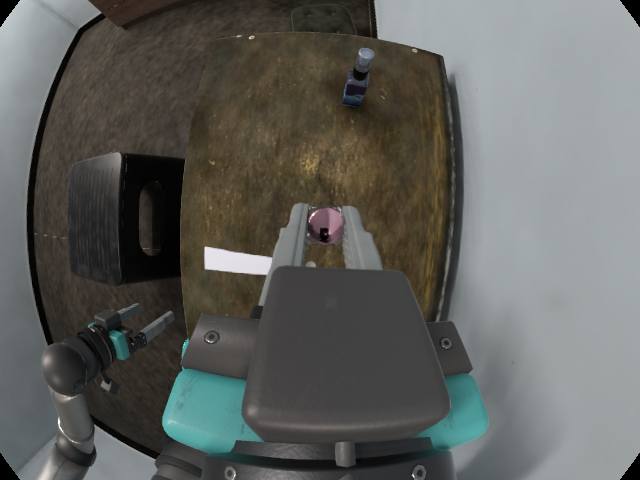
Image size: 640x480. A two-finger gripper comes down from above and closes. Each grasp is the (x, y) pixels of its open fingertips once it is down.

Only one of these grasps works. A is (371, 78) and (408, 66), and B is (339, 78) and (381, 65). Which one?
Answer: B

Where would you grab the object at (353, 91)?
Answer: [[342, 65], [377, 76]]

